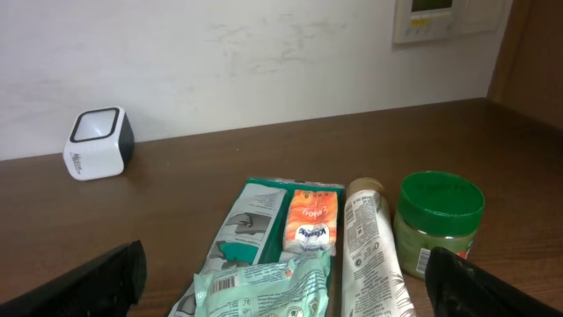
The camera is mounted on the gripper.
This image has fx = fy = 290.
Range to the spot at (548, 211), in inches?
That's 13 in.
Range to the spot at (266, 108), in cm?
That's 61 cm.
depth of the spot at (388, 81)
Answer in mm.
610 mm, roughly.
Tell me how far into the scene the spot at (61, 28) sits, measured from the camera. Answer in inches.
Its depth is about 19 in.
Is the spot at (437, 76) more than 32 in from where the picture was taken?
no
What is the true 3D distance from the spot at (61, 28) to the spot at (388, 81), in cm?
Best guess: 63 cm.
